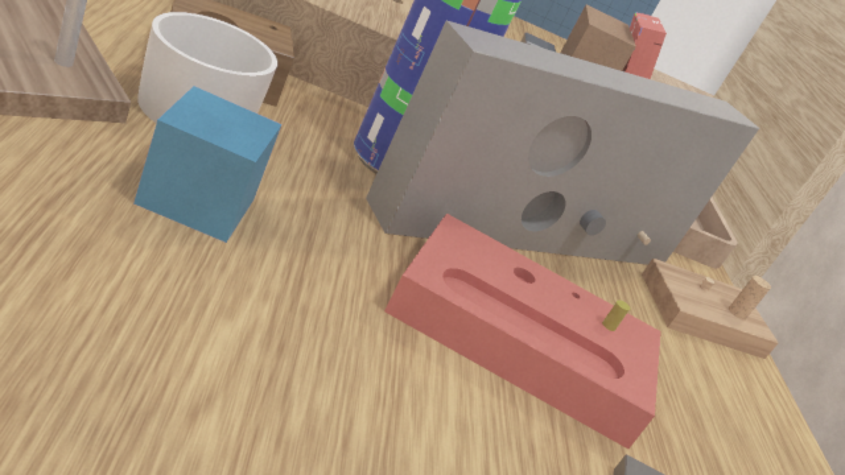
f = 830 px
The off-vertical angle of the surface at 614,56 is 0°.
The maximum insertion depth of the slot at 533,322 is 0.6cm.
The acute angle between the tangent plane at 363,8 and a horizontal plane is 0°.
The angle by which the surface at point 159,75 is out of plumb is 3°.
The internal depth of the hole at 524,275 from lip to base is 0.5cm.
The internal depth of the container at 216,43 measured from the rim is 4.1cm.
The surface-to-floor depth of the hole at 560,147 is 0.4cm.
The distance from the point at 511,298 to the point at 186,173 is 15.8cm.
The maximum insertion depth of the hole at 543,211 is 1.3cm.
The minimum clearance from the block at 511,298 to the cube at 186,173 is 7.7cm.
